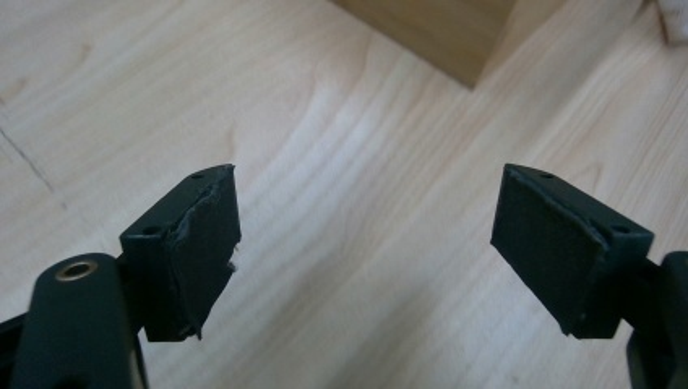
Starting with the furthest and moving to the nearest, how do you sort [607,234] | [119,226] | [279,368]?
[119,226]
[279,368]
[607,234]

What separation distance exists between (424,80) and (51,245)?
0.576ft

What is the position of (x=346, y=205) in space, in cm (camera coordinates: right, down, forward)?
(0.1, 0.4, 14.4)

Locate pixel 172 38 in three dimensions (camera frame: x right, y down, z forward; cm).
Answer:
(-9.1, -8.3, 18.5)

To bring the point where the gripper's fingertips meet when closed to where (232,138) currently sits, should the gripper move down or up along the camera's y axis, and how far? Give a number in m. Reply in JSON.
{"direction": "up", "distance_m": 0.027}

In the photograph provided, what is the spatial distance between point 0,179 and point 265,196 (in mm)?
109

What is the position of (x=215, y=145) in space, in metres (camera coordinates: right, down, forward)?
(-0.057, -0.022, 0.155)

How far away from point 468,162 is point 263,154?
90mm

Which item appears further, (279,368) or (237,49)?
(237,49)

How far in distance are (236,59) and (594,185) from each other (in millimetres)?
179

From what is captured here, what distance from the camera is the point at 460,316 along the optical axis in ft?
0.411

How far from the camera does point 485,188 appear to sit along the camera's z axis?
0.150 m

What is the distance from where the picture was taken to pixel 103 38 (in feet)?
0.603

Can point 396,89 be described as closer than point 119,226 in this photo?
No

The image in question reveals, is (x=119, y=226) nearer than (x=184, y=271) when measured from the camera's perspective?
No

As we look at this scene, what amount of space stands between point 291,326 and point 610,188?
14.6 centimetres

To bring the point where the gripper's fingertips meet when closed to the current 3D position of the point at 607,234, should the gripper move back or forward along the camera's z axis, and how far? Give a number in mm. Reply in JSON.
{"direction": "back", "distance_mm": 51}

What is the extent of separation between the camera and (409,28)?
17.6cm

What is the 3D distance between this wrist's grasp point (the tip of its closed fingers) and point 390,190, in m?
0.037

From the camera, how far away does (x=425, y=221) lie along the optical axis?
0.142 m

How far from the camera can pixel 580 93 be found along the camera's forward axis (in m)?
0.177

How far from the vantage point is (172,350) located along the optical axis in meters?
0.117

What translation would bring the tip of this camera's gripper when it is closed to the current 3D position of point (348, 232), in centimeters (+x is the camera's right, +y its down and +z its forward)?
(-0.8, 1.3, 2.7)

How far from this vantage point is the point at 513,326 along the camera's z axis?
124 millimetres

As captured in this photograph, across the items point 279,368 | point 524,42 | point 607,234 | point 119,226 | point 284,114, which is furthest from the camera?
point 524,42

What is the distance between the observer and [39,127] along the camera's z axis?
6.15 inches

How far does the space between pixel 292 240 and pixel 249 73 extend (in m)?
0.092
